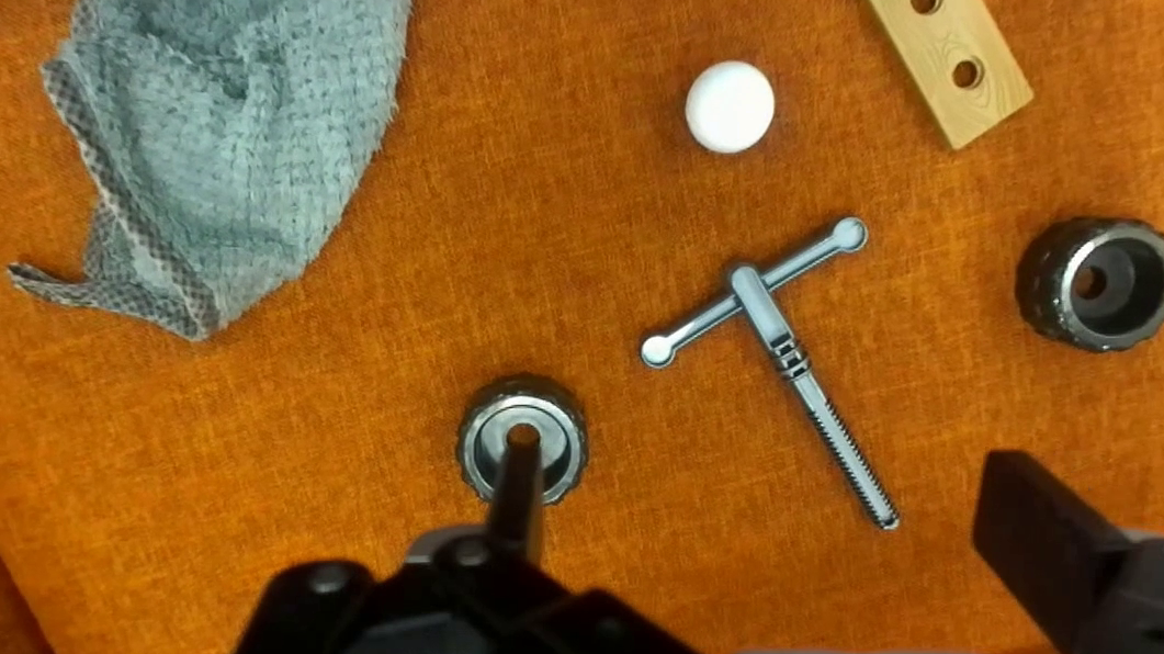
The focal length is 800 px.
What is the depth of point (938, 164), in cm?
36.1
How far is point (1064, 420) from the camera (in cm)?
39.2
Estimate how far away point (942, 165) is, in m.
0.361
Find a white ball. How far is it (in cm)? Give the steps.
Position in the image: (730, 108)
Opposite edges: (730, 60), (730, 154)
Span in pixels = 154 − 60 = 94 px
Physical span ≈ 3.6 cm
Distance from the camera = focal length × physical span / span in pixels = 800 × 3.6 / 94 = 30.6 cm
